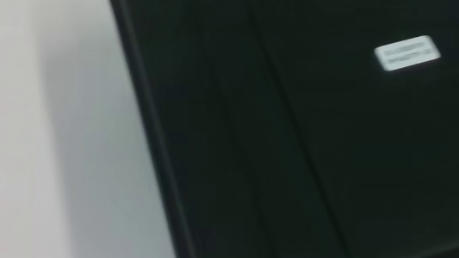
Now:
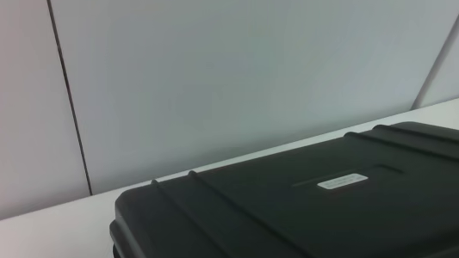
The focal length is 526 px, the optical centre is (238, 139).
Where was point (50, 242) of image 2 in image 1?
[47, 14]
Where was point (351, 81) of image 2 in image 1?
out of view
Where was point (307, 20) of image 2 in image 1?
out of view
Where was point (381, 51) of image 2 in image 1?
out of view
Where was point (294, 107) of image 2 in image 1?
out of view
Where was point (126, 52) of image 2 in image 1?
out of view
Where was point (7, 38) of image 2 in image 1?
out of view
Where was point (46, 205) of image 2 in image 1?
out of view
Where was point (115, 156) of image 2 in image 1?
out of view
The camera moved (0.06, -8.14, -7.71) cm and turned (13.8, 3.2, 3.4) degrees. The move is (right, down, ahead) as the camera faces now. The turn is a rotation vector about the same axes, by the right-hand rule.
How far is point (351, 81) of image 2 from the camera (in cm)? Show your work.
Match in image 1: out of view, so can't triangulate
Estimated depth ≈ 56.3 cm
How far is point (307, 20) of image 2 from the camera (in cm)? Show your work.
Match in image 1: out of view, so can't triangulate
Estimated depth ≈ 47.2 cm
